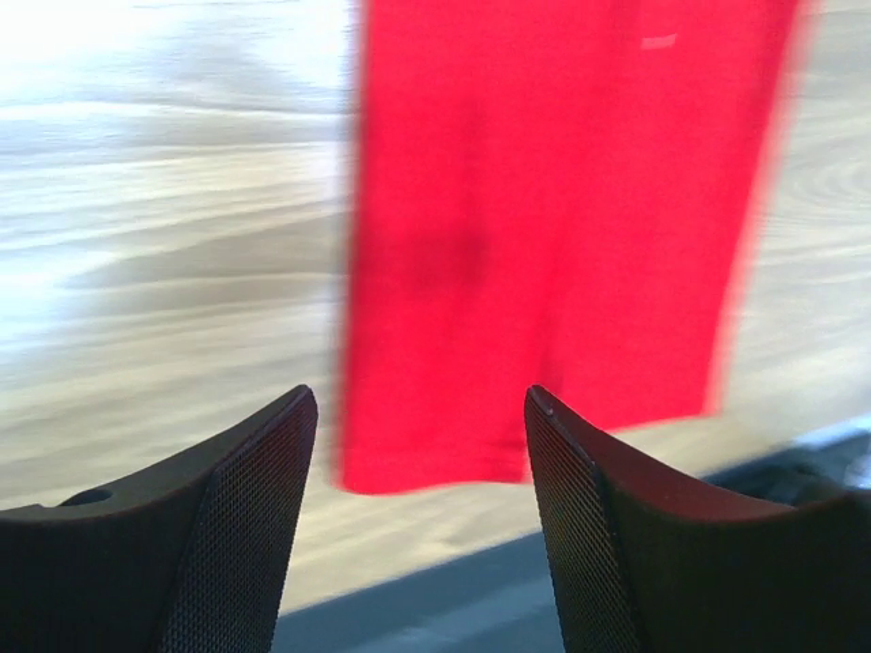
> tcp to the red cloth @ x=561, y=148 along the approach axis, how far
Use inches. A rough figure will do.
Around 5 in
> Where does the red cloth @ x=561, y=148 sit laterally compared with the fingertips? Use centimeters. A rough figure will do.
Right: 6 cm
